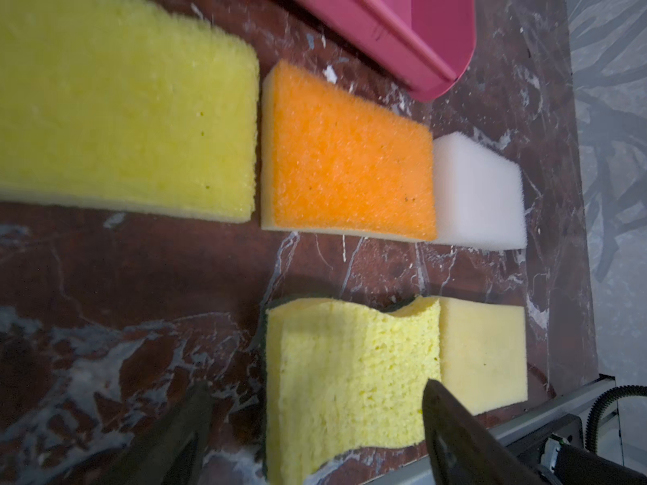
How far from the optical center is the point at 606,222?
19.38 inches

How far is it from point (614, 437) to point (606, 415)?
0.037 meters

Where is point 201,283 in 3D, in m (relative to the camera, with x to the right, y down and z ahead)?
(-0.051, 0.016, 0.112)

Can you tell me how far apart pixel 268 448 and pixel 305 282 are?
2.68 inches

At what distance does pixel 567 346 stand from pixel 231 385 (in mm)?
429

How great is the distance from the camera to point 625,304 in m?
0.463

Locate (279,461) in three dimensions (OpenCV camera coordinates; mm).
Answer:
(-17, 78, 103)

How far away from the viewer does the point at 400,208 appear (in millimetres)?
159

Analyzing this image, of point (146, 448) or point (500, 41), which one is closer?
point (146, 448)

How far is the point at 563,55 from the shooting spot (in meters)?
0.470

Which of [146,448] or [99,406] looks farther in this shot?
[99,406]

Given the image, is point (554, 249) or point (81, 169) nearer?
point (81, 169)

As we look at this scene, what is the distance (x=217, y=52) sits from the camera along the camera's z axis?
0.345 ft

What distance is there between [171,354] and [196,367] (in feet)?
0.038

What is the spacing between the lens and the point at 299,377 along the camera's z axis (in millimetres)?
110

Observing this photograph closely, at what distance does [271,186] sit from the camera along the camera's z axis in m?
0.118

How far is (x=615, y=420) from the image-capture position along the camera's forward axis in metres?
0.438

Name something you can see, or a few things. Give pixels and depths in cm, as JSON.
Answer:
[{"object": "large yellow sponge", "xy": [96, 105], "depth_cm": 8.2}, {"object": "white sponge", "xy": [478, 193], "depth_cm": 20.2}, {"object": "wavy yellow sponge", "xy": [347, 348], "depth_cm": 12.5}, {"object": "orange sponge", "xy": [347, 154], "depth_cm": 13.9}, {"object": "marble tabletop", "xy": [117, 273], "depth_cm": 9.6}, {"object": "pale yellow sponge", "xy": [482, 353], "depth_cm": 19.6}]
